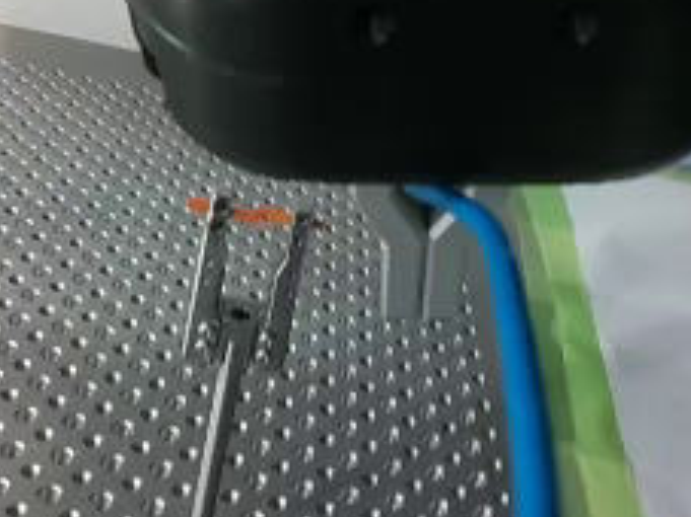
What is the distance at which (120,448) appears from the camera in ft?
1.288

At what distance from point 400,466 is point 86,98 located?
367 mm

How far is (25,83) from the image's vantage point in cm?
64.3

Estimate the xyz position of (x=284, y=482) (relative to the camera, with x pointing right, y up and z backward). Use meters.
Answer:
(-0.026, -0.095, -0.396)

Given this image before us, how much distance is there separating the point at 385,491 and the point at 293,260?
0.166 metres

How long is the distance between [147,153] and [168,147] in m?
0.018

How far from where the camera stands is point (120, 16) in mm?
1174

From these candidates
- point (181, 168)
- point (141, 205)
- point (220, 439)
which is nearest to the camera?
point (220, 439)

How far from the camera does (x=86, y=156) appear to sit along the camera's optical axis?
0.581 metres

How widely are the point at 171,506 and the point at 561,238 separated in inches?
13.72

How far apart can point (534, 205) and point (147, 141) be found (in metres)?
0.271

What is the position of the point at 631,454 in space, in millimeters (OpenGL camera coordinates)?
(143, -98, -461)

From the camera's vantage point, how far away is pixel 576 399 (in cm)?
48.5

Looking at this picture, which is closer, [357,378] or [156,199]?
[357,378]

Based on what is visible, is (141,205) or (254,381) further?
(141,205)

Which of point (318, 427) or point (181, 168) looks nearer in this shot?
point (318, 427)

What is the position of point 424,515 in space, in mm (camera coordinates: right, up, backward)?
(34, -110, -397)

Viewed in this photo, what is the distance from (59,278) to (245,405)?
126 millimetres

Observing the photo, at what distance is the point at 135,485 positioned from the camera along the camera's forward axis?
0.382m

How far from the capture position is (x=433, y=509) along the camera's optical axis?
0.405 m

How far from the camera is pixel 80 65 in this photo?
2.245 ft

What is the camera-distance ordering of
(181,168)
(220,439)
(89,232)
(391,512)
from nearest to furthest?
(220,439) → (391,512) → (89,232) → (181,168)

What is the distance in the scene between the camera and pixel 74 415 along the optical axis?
40.3 cm
